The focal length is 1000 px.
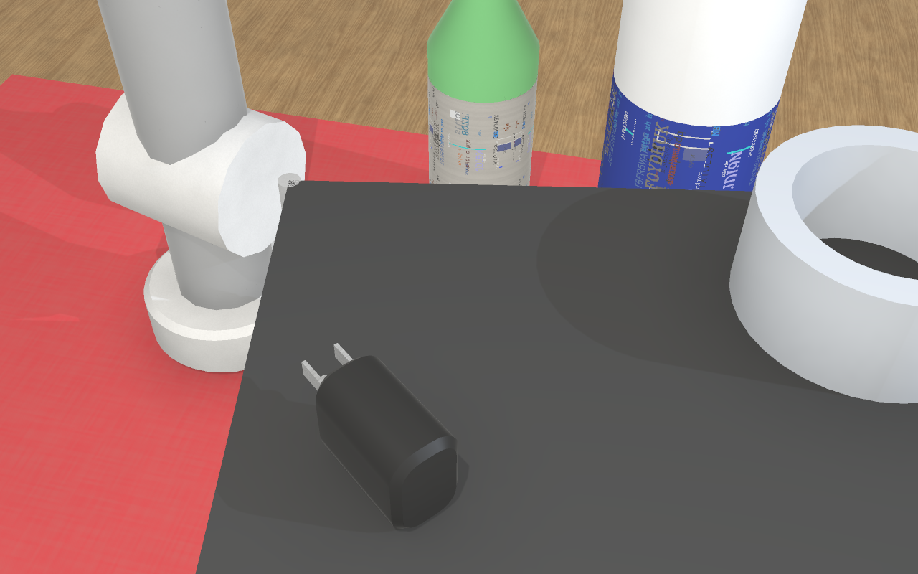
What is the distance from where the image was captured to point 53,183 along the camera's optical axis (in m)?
0.71

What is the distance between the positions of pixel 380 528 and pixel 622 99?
29.0 cm

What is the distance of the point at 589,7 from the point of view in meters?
2.42

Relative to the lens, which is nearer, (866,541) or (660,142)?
(866,541)

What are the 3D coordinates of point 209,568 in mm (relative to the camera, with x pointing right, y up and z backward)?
(-77, -86, -307)

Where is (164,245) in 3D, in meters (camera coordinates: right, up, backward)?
(-0.195, 0.027, -0.663)

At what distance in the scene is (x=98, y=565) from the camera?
0.49m

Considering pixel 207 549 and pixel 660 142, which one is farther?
pixel 660 142

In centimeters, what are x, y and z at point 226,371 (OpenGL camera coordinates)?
(-13.5, -4.9, -57.8)

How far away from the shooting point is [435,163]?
635 mm

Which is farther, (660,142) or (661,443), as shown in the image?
(660,142)

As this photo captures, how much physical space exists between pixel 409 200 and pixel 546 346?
0.10m

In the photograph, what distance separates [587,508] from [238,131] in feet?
0.90

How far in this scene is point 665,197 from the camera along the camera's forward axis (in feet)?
1.44

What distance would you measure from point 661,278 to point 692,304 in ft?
0.06

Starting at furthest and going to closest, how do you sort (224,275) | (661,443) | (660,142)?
(224,275), (660,142), (661,443)

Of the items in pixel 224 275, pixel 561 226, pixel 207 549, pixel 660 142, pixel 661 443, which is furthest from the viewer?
pixel 224 275

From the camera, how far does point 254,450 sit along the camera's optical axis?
1.111 feet

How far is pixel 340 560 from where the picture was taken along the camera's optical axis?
12.17 inches

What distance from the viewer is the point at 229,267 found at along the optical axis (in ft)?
1.81

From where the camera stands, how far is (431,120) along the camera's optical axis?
24.34 inches

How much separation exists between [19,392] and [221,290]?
131 mm

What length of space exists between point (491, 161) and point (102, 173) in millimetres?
227
